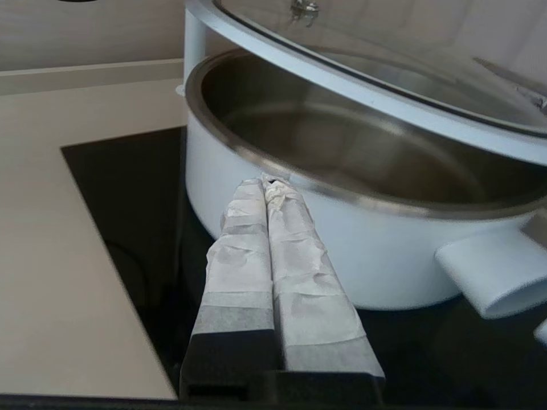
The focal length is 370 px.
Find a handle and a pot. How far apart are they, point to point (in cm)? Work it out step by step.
Handle: at (510, 275), depth ≈ 21.5 cm
Pot: at (274, 131), depth ≈ 47.1 cm
Difference across the image ≈ 17.6 cm
Depth difference = 47.1 − 21.5 = 25.6 cm
Straight-line distance = √(difference across the image² + depth difference²) = √(17.6² + 25.6²) = 31.1 cm
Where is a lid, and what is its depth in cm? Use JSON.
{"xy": [424, 84], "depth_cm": 39.5}
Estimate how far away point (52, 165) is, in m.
0.398
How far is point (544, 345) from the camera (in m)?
0.282
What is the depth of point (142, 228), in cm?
33.9
